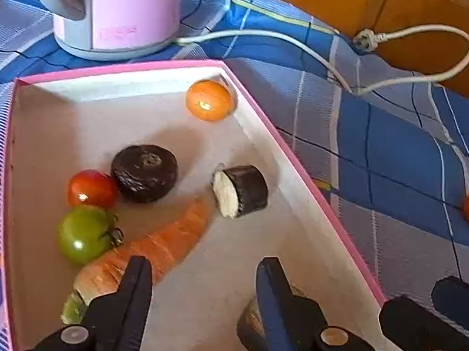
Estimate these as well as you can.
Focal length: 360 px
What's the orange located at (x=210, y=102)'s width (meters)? roughly 0.037 m
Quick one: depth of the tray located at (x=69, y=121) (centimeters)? Roughly 27.1 cm.
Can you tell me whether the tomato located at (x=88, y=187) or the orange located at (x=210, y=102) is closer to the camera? It looks like the tomato is nearer.
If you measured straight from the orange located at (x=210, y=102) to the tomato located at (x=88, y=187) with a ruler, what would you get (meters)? ~0.124 m
